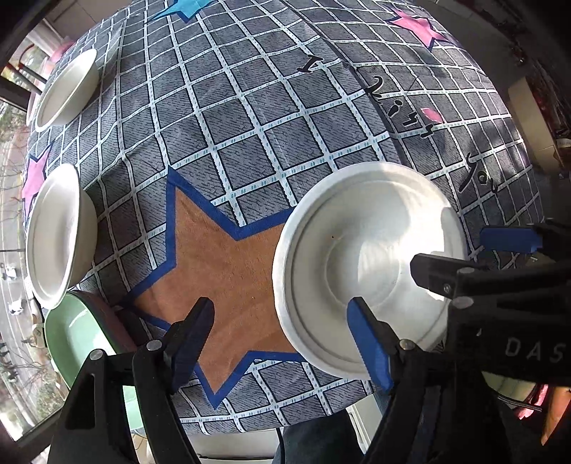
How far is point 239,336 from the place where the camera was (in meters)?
0.14

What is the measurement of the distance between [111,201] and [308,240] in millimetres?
158

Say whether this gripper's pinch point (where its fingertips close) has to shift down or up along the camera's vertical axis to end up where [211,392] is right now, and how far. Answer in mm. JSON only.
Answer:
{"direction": "down", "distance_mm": 82}

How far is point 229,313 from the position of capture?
5.42 inches

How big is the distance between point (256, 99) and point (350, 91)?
0.07 meters

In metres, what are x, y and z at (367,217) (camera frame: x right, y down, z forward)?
(0.055, -0.016, 0.130)

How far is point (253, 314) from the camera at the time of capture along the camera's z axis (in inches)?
5.46

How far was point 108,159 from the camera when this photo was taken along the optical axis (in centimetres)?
13.8

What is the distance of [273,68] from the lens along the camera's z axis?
0.446 feet

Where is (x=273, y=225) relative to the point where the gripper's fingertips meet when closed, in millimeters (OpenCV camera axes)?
(-4, -46, 8)

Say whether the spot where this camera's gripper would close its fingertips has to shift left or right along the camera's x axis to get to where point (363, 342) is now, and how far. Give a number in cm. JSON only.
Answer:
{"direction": "right", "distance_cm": 3.8}

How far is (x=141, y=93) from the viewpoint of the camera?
0.14m

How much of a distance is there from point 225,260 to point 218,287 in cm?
1.9

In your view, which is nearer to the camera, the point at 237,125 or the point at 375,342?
the point at 375,342

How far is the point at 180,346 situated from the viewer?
7.1cm

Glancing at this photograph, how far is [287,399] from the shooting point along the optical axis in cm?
13.9

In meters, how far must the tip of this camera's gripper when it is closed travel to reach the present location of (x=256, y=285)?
0.02

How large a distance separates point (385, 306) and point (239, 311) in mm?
100

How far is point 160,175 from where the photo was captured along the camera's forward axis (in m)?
0.14

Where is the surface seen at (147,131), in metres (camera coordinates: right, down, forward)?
(-0.109, -0.091, 0.138)

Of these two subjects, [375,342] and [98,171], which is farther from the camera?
[98,171]

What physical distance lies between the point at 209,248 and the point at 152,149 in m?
0.09

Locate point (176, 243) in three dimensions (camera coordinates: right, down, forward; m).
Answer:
(-0.071, 0.001, 0.138)

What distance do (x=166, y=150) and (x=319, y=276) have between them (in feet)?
0.47
